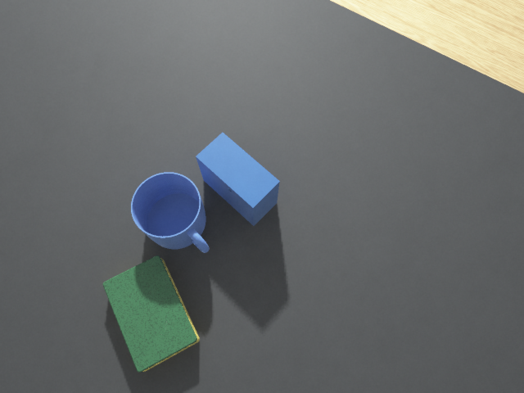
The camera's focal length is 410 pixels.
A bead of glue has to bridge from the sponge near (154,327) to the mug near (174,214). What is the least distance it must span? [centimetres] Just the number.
1.4
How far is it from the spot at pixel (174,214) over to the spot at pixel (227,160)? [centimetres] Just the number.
11.2
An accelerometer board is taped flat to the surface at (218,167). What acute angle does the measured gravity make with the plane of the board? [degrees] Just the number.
90
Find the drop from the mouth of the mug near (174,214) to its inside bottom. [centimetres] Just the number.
6.3
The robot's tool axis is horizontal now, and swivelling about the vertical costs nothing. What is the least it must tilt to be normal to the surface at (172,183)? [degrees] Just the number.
1
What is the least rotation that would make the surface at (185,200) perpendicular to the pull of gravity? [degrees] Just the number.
1
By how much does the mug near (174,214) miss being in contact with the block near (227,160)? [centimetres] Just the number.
2.4
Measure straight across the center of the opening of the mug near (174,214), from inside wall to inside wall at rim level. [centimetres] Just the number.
7.9
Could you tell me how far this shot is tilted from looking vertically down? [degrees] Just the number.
21
